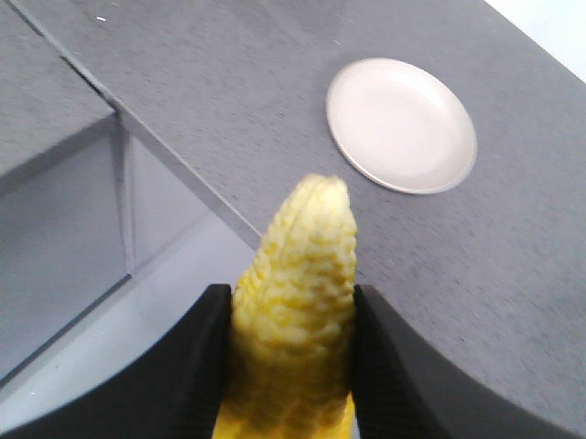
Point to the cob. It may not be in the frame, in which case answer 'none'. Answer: column 302, row 275
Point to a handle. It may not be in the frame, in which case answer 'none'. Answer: none
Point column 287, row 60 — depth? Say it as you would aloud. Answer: fifty-seven centimetres
